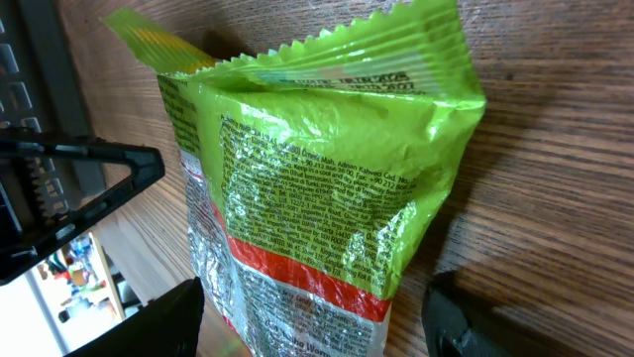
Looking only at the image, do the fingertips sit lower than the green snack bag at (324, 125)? Yes.
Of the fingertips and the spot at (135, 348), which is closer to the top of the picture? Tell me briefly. The fingertips are closer to the top edge than the spot at (135, 348).
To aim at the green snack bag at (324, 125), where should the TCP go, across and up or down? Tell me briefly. It needs 0.1 inches right and 2.0 inches up.
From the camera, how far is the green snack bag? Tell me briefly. I'd say 3.0 inches.
